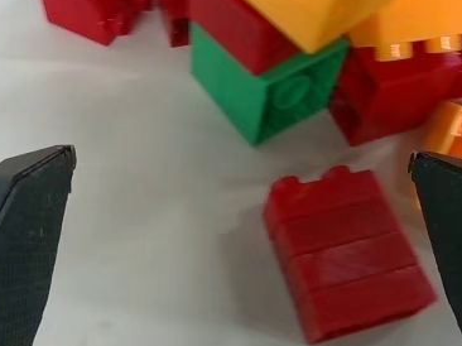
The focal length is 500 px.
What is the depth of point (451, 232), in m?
0.09
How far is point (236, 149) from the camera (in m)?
0.16
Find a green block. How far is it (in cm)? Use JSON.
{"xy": [263, 104], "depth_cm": 14.1}
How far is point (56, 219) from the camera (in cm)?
9.2
